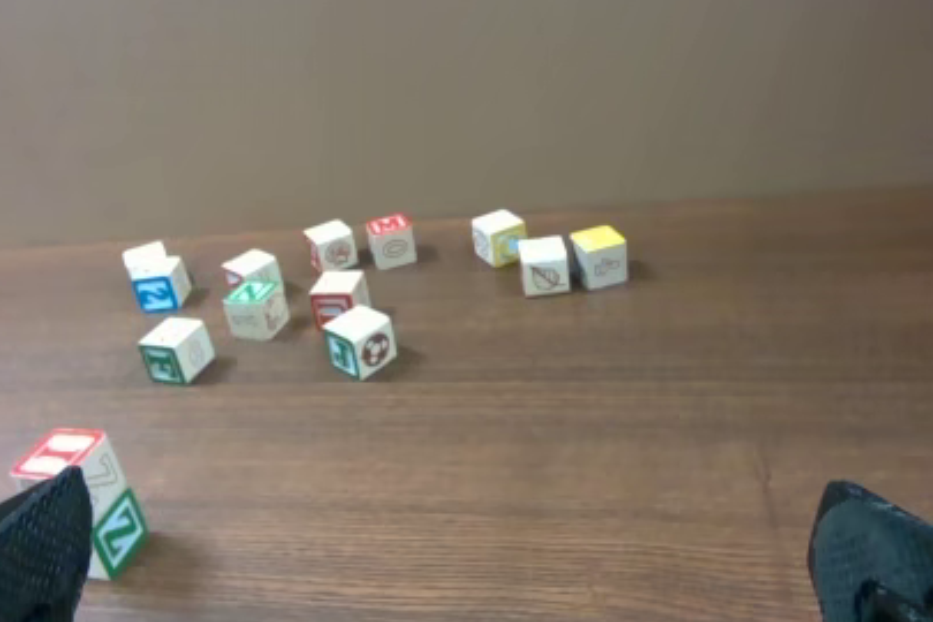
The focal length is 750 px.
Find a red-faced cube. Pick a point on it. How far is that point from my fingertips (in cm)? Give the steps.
Where the fingertips would meet: at (449, 516), depth ≈ 9.5 cm
Red-faced cube: at (337, 291), depth ≈ 48.9 cm
Forward = object depth − fingertip depth = 48.9 − 9.5 = 39.4 cm
Right of the fingertips ≈ -7.4 cm
Down from the fingertips ≈ -0.3 cm
Distance = √(forward² + right² + down²) = √(39.4² + (-7.4)² + (-0.3)²) = 40.1 cm
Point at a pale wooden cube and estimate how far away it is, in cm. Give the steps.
Pixel: (358, 332)
Edge pixels: (330, 358), (392, 327)
Size in the image = √((392 − 330)² + (358 − 327)²) = 69 px
True size ≈ 4.3 cm
Depth = focal length × true size / size in the image = 750 × 4.3 / 69 = 46.7 cm
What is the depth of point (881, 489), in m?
0.320
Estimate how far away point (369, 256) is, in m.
0.596
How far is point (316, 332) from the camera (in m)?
0.504
